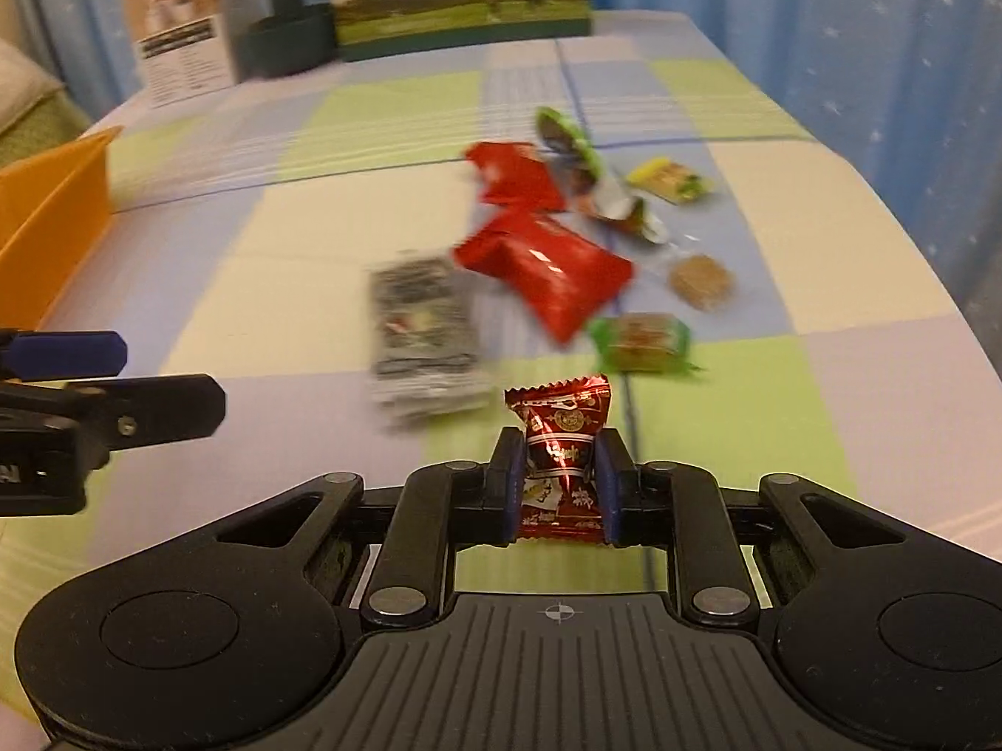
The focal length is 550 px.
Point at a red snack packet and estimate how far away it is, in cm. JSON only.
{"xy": [561, 273], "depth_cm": 21.9}
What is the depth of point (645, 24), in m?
0.566
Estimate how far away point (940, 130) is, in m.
0.703
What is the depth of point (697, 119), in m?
0.366
